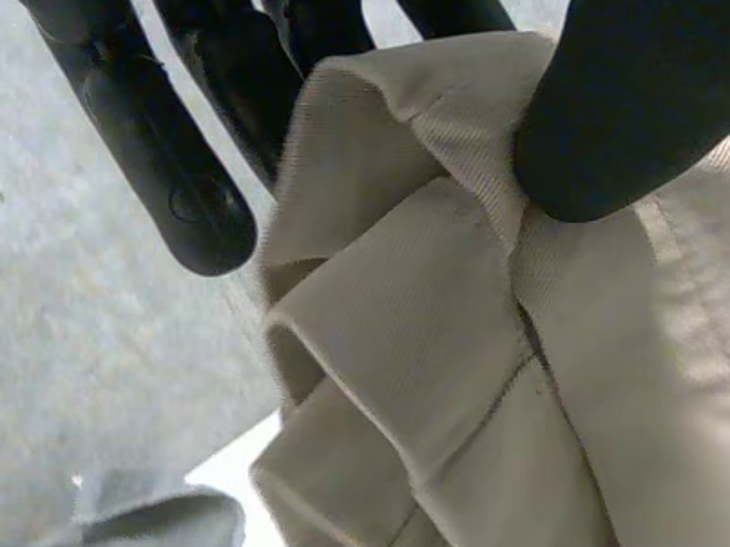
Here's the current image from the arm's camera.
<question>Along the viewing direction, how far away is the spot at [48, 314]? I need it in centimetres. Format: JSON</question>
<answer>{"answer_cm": 66.5}</answer>
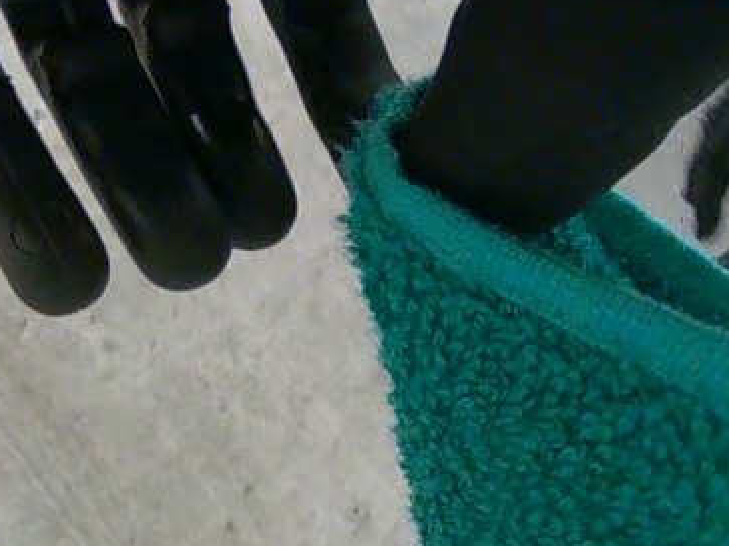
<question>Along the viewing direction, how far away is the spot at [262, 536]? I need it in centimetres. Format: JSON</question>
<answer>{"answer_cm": 72.8}</answer>
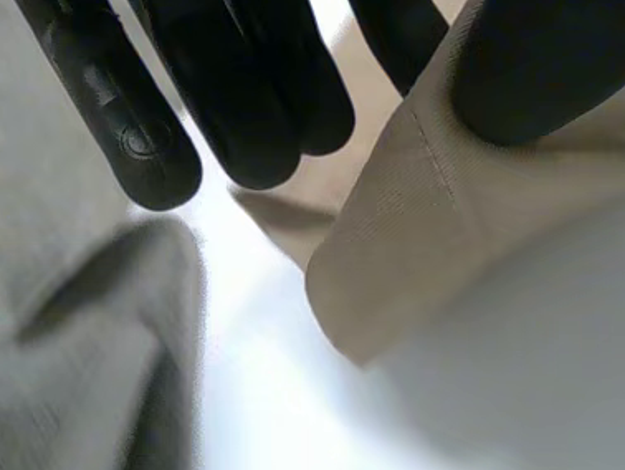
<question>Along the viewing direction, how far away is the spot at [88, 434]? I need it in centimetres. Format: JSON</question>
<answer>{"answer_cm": 23.6}</answer>
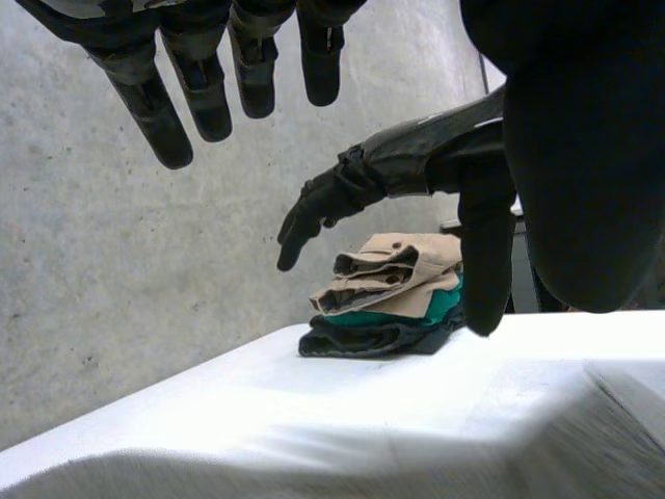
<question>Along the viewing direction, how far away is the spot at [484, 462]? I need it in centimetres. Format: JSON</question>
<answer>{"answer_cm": 30.2}</answer>
